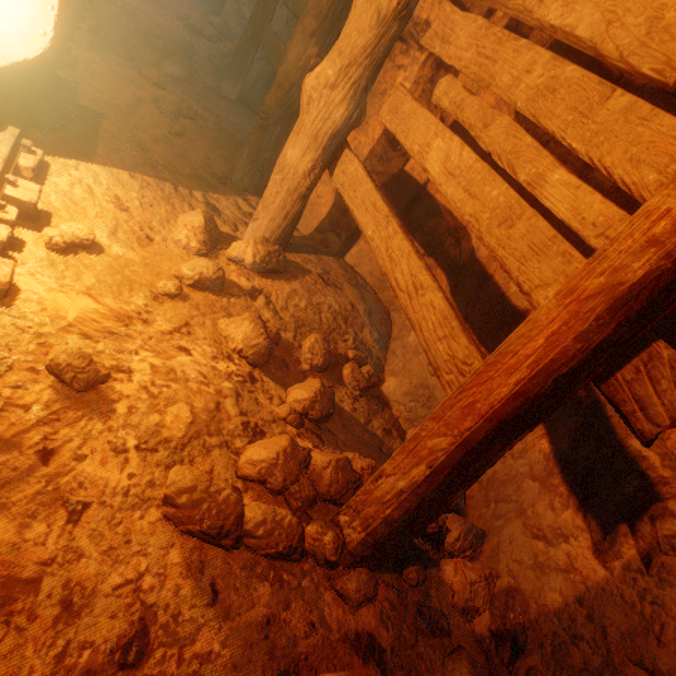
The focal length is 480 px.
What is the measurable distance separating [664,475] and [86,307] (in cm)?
274

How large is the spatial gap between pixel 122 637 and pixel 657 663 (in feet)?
5.90

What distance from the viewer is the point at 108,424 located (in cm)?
195

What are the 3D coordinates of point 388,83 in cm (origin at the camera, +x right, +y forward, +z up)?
(42, 412, 213)

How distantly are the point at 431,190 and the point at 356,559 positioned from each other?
2677 millimetres

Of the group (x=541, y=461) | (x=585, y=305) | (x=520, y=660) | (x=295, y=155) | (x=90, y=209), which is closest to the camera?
(x=585, y=305)

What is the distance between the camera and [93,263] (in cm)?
288

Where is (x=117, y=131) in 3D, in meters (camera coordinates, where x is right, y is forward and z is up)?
(-1.78, 3.97, 1.66)

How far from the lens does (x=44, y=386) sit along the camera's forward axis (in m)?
1.97

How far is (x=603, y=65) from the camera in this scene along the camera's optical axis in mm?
2312

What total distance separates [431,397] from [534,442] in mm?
757

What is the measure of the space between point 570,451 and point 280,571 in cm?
145

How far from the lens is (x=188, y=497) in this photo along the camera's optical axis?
1717 millimetres

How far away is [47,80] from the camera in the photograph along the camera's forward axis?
3.83 m

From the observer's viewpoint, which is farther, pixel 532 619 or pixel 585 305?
pixel 532 619

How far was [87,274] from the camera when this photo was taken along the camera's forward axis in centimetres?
278

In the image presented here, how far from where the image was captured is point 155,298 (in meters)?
2.90

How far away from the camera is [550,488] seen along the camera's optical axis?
2.27 metres

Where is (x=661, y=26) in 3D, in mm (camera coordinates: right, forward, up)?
(1109, 1676, 1064)

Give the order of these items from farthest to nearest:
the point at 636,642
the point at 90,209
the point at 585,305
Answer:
the point at 90,209, the point at 636,642, the point at 585,305

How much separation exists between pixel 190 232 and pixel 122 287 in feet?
2.43

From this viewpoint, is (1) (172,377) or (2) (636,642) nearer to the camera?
(2) (636,642)

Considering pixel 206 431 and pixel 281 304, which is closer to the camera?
pixel 206 431
